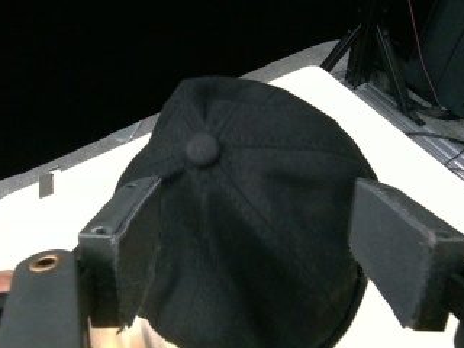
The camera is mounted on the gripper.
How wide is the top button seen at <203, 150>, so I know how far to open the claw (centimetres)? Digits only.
1.5
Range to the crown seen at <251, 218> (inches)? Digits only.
5.5
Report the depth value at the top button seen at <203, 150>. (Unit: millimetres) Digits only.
143
